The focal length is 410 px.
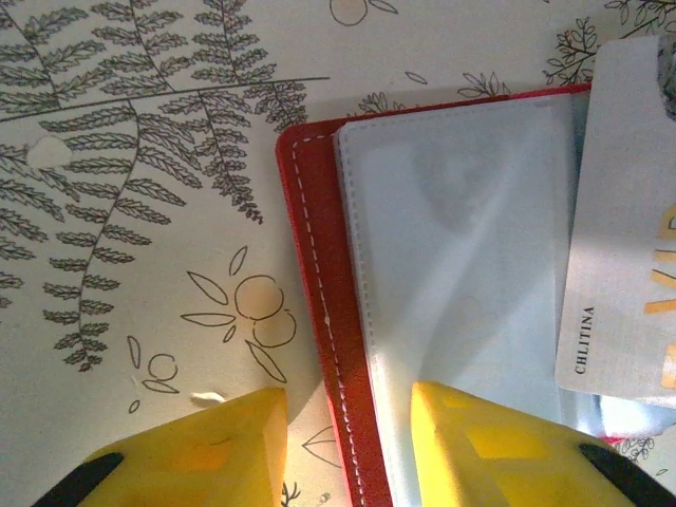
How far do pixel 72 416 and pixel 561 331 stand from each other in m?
0.113

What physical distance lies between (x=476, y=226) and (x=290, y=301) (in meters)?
0.045

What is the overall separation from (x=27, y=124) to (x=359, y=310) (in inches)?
2.87

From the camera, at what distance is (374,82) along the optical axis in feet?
0.305

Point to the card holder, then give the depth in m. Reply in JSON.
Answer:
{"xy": [317, 317], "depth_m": 0.089}

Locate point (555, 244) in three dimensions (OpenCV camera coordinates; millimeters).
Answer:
(52, -2, 100)

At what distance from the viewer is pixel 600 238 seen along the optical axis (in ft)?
0.325

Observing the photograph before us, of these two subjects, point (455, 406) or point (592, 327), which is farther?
point (592, 327)

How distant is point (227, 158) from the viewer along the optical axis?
8.6cm

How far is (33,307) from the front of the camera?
0.257ft

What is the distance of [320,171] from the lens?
0.274ft

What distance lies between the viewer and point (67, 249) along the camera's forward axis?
0.079m

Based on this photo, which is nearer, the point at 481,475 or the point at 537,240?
the point at 481,475

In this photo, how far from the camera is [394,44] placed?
0.093 metres

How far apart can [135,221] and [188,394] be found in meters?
0.038

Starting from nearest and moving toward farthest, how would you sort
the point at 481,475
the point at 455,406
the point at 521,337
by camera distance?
the point at 481,475 → the point at 455,406 → the point at 521,337

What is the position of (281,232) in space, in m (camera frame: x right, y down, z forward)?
(-0.013, -0.005, 0.091)

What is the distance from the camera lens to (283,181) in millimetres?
84
